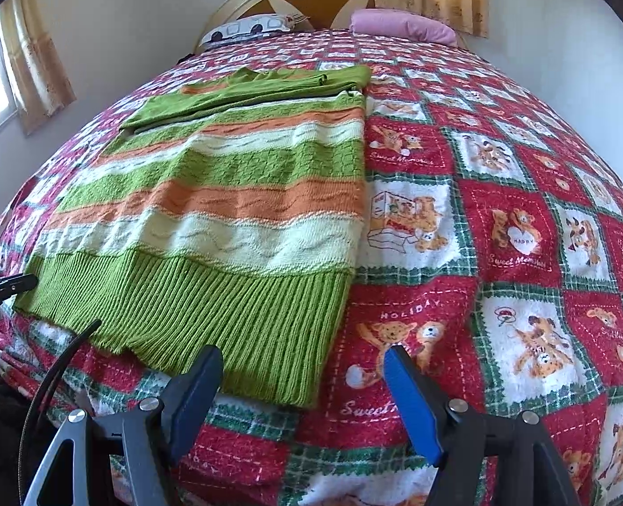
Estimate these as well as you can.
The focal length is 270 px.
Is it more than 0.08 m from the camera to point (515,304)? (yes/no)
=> Yes
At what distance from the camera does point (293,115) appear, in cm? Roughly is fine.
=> About 27 cm
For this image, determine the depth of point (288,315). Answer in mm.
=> About 135 mm
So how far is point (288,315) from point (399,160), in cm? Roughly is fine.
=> About 16 cm
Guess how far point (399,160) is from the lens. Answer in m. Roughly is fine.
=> About 0.21 m
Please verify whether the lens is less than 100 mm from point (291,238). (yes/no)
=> No
